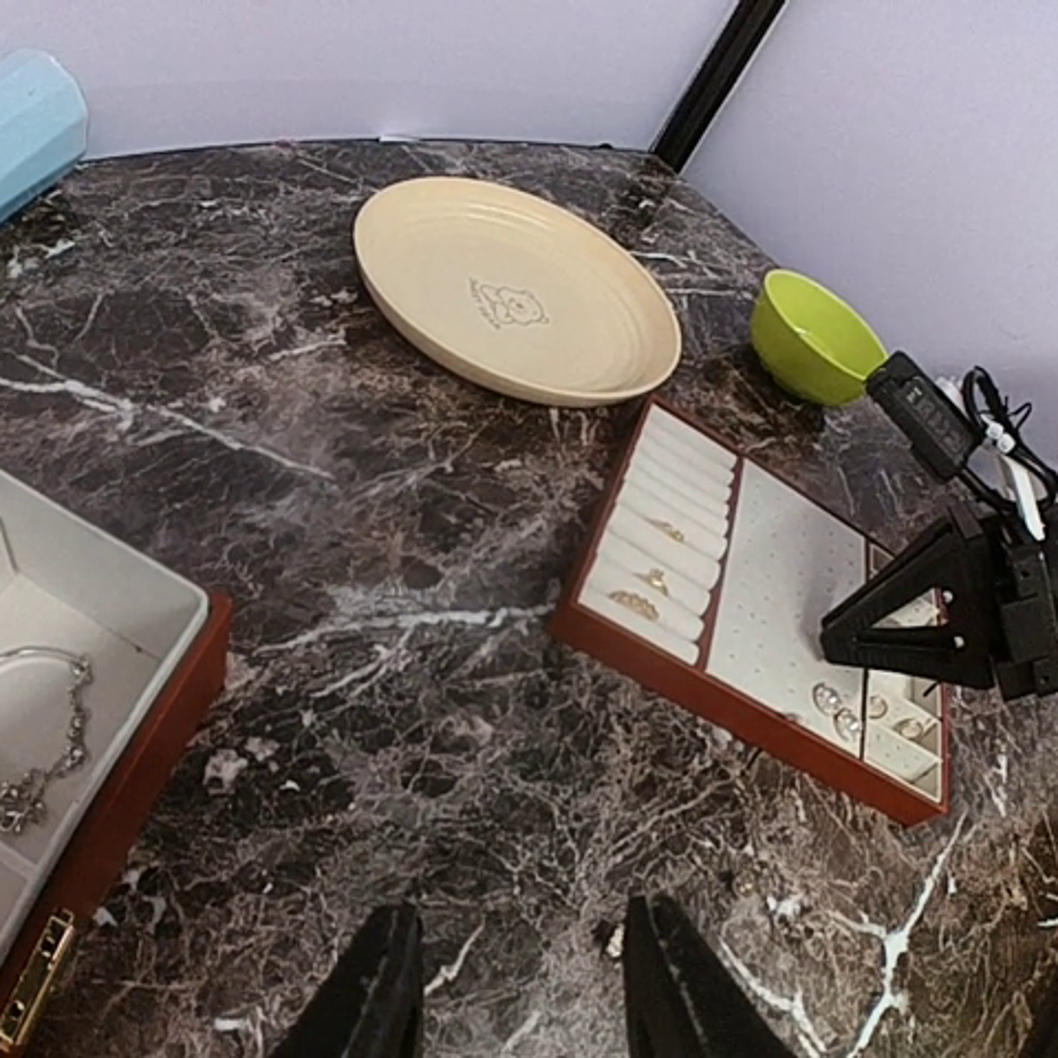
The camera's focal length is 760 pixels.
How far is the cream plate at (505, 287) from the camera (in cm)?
42.4
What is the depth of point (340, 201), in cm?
43.7
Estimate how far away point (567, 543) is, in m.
0.340
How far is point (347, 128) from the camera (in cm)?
51.9
